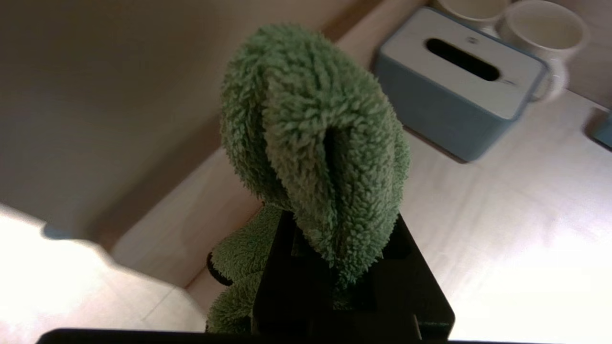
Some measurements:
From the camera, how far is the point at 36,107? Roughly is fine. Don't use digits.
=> Twelve centimetres
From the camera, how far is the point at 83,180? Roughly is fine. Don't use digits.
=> Sixteen centimetres
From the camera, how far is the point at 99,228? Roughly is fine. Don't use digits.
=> Nineteen centimetres
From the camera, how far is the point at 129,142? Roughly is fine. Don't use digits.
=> Seventeen centimetres
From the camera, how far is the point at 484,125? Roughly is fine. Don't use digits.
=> Thirty-two centimetres
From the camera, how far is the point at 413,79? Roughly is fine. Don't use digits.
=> Thirty-four centimetres
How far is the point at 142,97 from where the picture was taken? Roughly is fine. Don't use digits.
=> Sixteen centimetres
